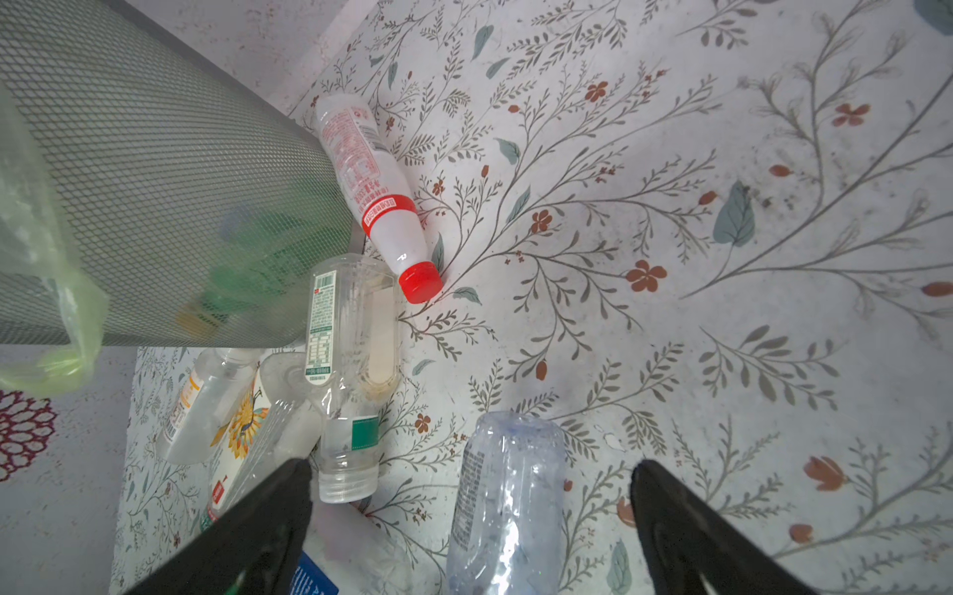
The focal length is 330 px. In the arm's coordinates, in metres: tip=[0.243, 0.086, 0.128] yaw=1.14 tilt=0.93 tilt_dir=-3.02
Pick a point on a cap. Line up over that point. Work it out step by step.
Cap: pixel (422, 283)
Where the gripper would land: (590, 435)
Offset right in the picture ≈ -0.104 m
Offset up in the picture ≈ 0.095 m
Picture right, in the arm's axes = (cos(yaw), sin(yaw)) = (cos(1.14), sin(1.14)) = (0.418, 0.909)
Picture up, in the arm's axes = (-sin(yaw), cos(yaw)) = (-0.909, 0.418)
Move = offset right × picture right + offset up × picture up = -0.104 × (0.418, 0.909) + 0.095 × (-0.909, 0.418) = (-0.130, -0.055) m
Goal = tip + move = (0.243, 0.086) + (-0.130, -0.055) = (0.113, 0.031) m
Distance to move = √((-0.130)² + (-0.055)²) = 0.141 m
Lined up to begin with (within 0.02 m)? 0.141 ≥ 0.02, so no
